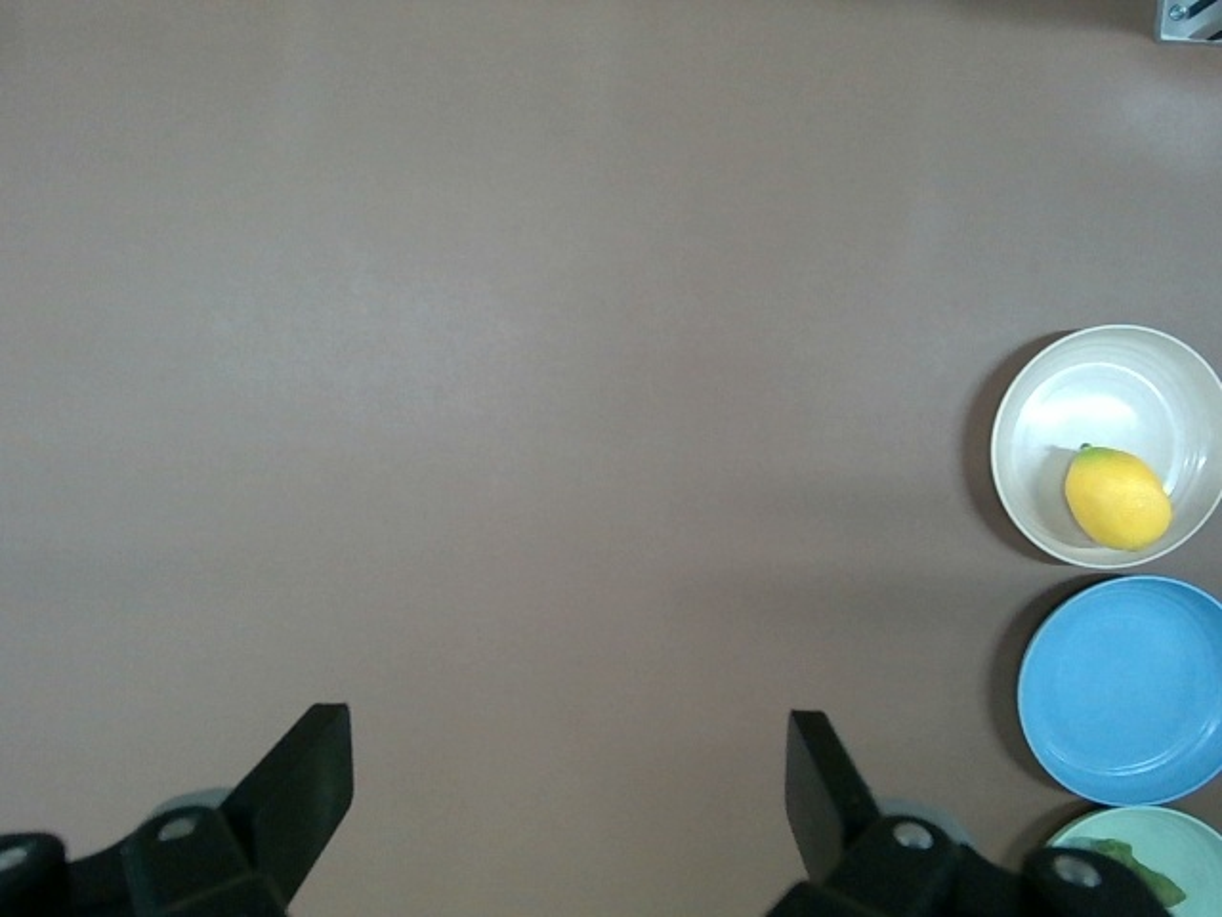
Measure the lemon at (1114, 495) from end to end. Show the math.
True span: about 8.5 cm
Edge pixels: (1078, 454), (1154, 542)
Span in pixels = sqrt((1154 - 1078)^2 + (542 - 454)^2) = 116 px
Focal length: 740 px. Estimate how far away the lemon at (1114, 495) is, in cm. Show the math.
Distance = focal length * true span / span in pixels = 740 * 8.5 / 116 = 54.2 cm
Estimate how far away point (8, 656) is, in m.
0.637
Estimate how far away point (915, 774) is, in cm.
64.2
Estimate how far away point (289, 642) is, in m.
0.635
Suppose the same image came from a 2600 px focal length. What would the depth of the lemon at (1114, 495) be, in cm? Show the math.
Distance = focal length * true span / span in pixels = 2600 * 8.5 / 116 = 190.5 cm
